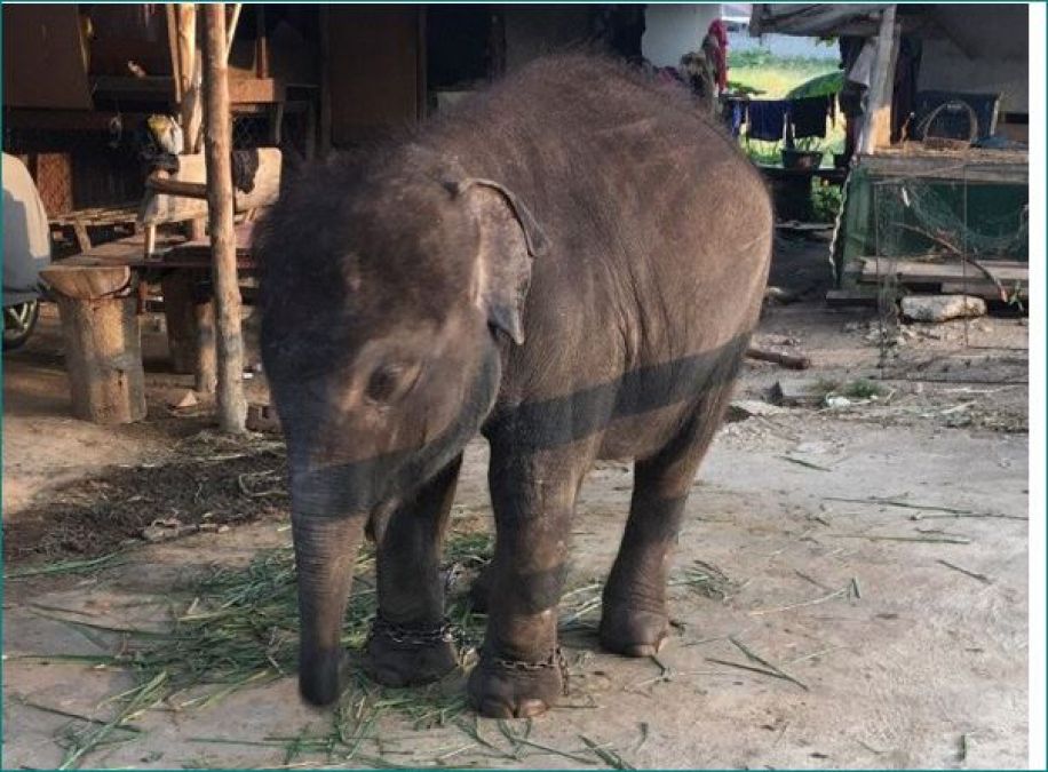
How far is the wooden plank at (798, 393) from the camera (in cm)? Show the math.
Edges: (769, 393), (827, 393)
Real span ≈ 34.8 cm
Span in pixels = 827 - 769 = 58 px
Focal length ≈ 1380 px
Depth = focal length · real span / span in pixels = 1380 · 34.8 / 58 = 828.0 cm
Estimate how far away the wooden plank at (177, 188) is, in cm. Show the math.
Edges: (147, 184), (207, 192)
Real span ≈ 34.9 cm
Span in pixels = √((207 - 147)² + (192 - 184)²) = 61 px
Depth = focal length · real span / span in pixels = 1380 · 34.9 / 61 = 789.5 cm
